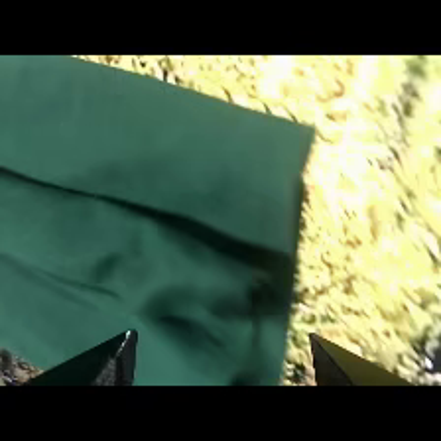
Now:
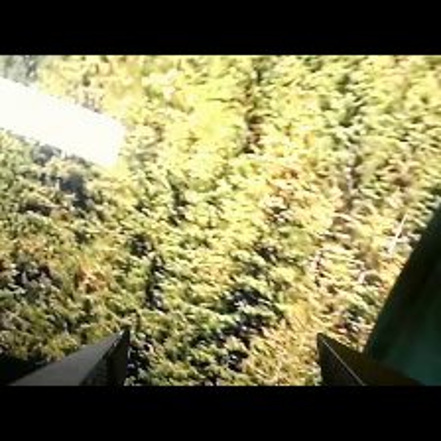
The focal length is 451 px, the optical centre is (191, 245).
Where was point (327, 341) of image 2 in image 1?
on the gripper
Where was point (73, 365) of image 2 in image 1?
on the gripper
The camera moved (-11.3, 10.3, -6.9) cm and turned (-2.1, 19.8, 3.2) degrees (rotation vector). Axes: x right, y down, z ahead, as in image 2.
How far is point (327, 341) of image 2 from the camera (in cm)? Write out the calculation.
Same point in image 1: it moves with the camera, so can't triangulate
Depth by eye ≈ 17.8 cm
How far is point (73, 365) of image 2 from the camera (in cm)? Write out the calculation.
Same point in image 1: it moves with the camera, so can't triangulate
Depth by eye ≈ 14.9 cm
